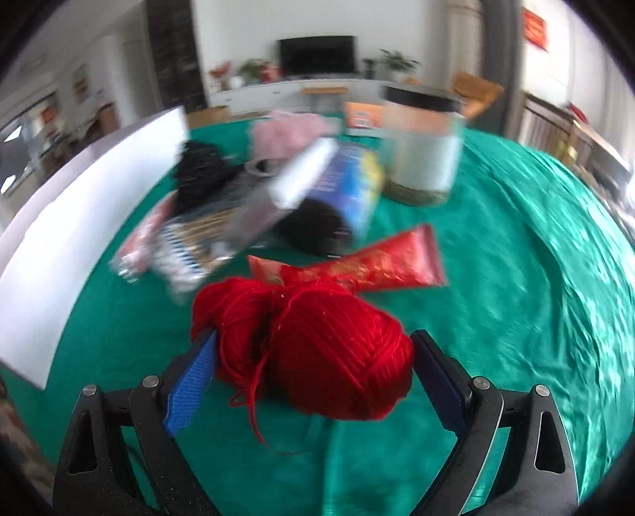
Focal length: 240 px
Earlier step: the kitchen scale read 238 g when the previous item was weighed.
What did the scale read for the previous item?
The scale read 238 g for the previous item.
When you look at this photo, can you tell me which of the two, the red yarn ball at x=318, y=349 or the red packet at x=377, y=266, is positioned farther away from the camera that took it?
The red packet
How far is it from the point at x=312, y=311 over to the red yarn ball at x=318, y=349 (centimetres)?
1.5 cm
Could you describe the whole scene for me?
A two-fingered gripper is positioned around a bundle of red yarn on a table covered with a shiny green cloth. Behind the yarn are a red wrapper, some clear plastic packages, a clear jar with a dark lid and other assorted items. In the background is a bright room with a television on a white cabinet and some plants.
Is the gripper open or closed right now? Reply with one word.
Open
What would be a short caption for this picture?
Gripper reaching for red yarn
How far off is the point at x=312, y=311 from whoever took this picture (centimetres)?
9.2 cm
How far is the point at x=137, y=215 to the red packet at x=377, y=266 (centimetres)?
29.3 cm
